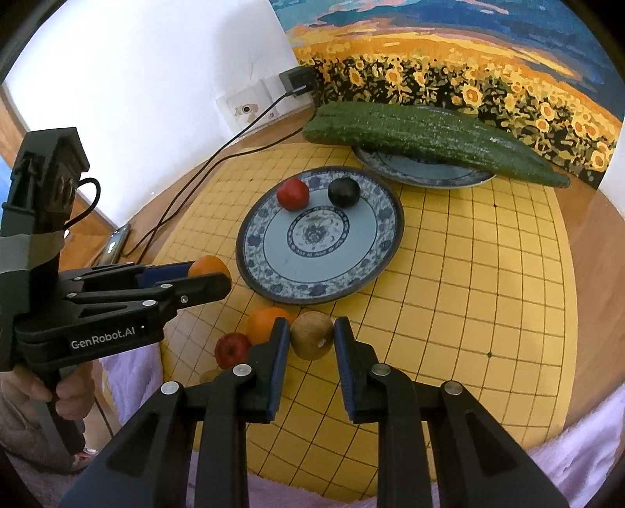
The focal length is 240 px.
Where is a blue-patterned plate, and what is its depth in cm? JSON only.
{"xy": [320, 253], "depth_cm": 19.5}
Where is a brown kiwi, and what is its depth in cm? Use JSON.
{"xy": [313, 328], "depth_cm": 12.0}
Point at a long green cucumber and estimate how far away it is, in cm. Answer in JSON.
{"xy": [437, 135], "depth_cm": 16.6}
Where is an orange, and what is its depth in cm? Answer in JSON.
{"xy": [261, 321], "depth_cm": 14.9}
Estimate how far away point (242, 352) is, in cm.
14.6
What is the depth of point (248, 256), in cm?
20.9
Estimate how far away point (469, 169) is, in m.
0.192
